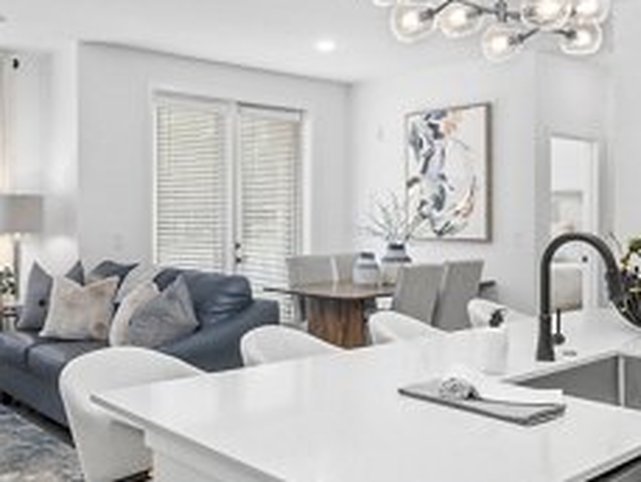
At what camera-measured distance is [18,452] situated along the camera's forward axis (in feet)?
13.7

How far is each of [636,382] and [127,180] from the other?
454 cm

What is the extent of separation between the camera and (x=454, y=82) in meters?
6.87

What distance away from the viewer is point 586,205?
7304 mm

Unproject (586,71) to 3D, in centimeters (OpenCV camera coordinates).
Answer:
(234, -150, 695)

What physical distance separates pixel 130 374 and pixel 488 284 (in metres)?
4.70

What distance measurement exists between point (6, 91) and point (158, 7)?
1.80 meters

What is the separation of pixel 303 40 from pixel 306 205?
2.03 m

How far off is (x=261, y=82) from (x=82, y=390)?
17.5 feet

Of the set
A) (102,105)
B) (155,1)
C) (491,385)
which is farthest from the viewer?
(102,105)

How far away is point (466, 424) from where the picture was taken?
161 centimetres

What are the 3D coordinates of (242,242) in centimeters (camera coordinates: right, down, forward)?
(-72, 1, 706)

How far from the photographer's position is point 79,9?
4929mm

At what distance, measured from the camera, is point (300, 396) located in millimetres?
1839

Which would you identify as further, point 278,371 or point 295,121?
point 295,121

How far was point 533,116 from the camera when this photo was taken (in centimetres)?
631

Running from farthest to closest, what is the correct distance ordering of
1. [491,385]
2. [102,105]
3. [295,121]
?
[295,121]
[102,105]
[491,385]

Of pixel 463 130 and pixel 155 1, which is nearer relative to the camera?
pixel 155 1

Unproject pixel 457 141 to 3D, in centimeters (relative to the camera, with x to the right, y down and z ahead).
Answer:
(118, -86, 677)

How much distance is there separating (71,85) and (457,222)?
3.39 metres

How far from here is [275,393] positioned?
186cm

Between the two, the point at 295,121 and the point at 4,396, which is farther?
the point at 295,121

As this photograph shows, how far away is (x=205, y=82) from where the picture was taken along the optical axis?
6.61 m
